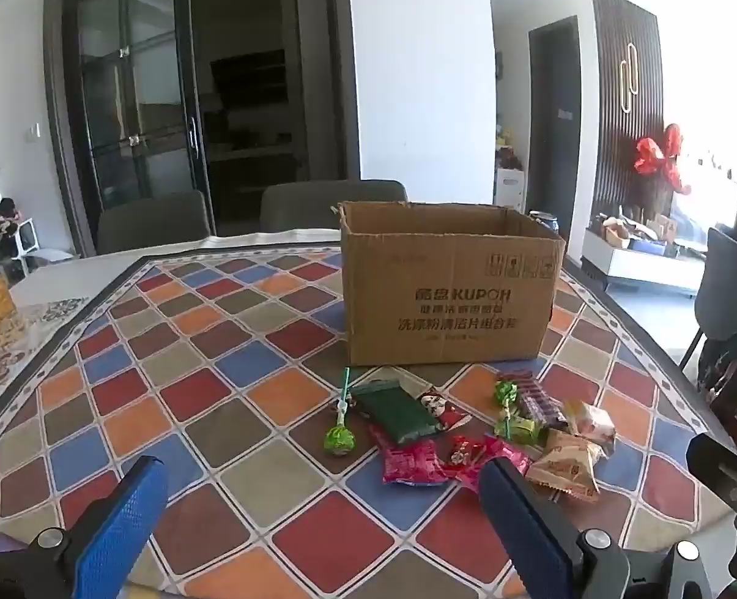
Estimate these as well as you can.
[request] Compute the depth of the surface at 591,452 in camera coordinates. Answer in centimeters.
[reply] 24.9 cm from the camera.
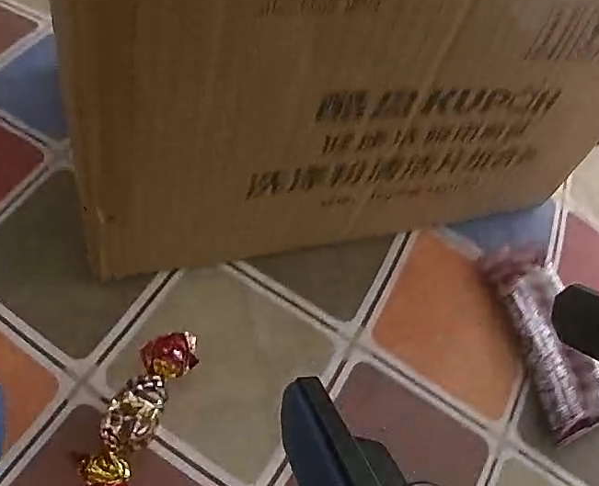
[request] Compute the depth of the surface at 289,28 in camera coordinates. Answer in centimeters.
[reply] 12.9 cm from the camera.
